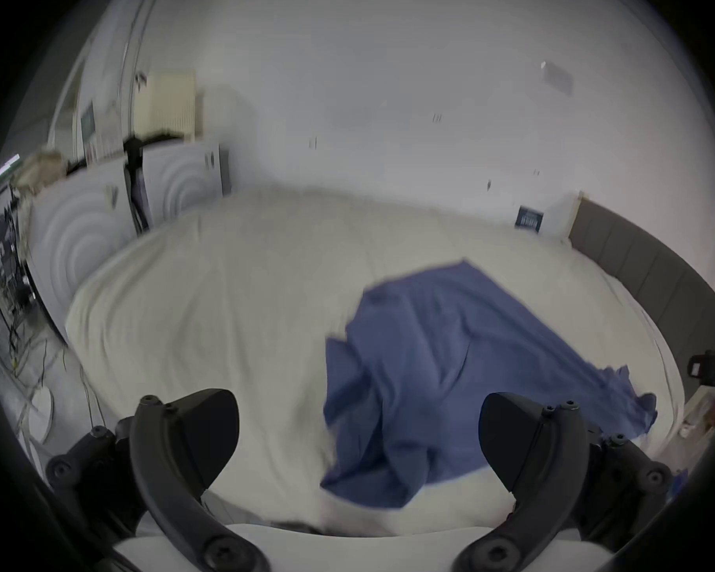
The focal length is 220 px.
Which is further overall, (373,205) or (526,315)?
(373,205)

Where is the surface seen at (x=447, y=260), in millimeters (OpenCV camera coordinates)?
(234, -66, 548)

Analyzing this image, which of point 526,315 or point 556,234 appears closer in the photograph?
point 526,315

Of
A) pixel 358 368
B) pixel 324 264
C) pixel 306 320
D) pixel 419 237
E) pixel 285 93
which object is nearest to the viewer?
pixel 358 368

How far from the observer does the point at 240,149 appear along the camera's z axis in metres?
1.131

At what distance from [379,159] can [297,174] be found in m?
0.483

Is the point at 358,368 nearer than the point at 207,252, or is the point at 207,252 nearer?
the point at 358,368

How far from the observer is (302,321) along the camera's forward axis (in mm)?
349

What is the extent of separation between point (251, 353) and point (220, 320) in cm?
9.8

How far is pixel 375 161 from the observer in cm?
104.7

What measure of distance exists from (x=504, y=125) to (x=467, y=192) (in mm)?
437

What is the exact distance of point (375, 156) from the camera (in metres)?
1.032

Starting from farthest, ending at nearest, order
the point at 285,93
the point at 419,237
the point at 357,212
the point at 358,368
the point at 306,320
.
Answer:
the point at 285,93, the point at 357,212, the point at 419,237, the point at 306,320, the point at 358,368

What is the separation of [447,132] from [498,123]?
28.5cm

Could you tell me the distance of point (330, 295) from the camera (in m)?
0.404

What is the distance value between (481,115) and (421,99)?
0.309 meters

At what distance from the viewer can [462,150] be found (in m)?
0.913

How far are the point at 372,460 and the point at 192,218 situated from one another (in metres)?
0.951

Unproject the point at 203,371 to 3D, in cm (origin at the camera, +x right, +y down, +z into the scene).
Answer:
(-21.6, 12.0, 25.1)

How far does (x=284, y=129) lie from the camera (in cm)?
102.9

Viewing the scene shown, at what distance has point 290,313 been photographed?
360mm

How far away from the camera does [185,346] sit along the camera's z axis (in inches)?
10.85

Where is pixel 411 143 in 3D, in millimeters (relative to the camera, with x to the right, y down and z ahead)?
(268, -720, 956)
